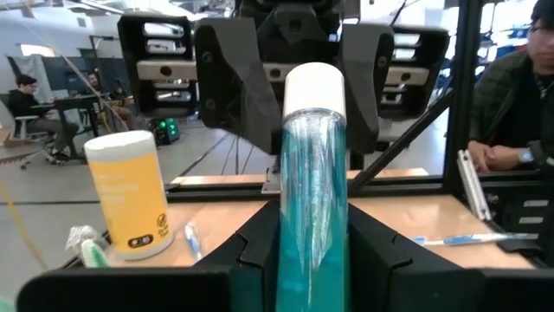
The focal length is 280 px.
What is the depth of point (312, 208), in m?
0.076
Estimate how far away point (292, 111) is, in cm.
9.4
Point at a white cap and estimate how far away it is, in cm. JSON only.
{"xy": [314, 82], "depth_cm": 9.8}
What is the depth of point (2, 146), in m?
4.165
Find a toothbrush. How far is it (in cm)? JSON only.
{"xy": [95, 259], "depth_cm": 21.0}
